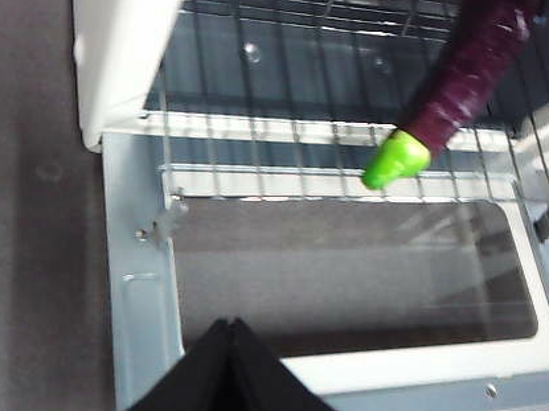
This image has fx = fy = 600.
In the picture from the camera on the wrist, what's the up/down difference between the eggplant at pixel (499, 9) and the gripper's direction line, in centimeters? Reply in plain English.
Go 6.3 cm up.
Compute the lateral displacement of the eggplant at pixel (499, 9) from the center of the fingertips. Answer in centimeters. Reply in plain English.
Maybe 14.4 cm right.
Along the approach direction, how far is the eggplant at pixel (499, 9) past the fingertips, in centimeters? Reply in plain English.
The eggplant at pixel (499, 9): 23.6 cm.
